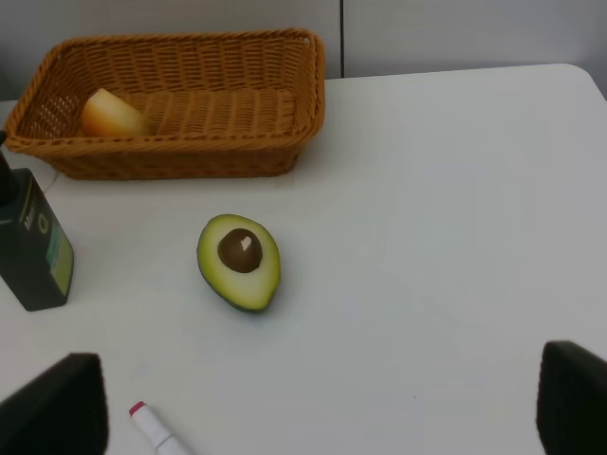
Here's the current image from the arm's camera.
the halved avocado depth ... 44 cm
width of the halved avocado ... 7 cm
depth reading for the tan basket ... 66 cm
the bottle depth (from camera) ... 43 cm
